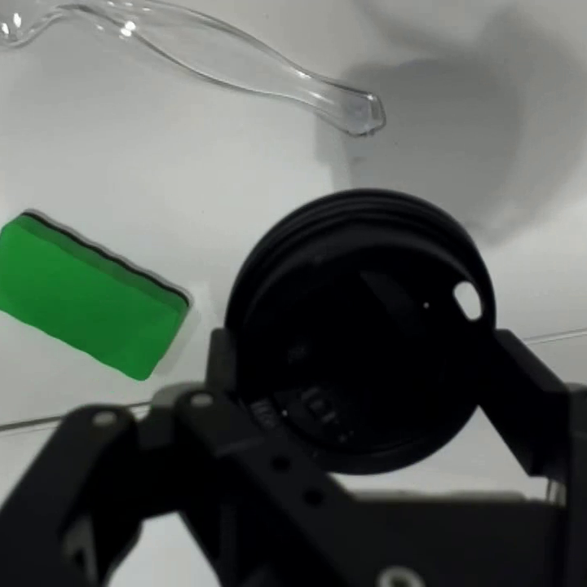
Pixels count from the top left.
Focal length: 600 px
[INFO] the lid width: 7.7 cm
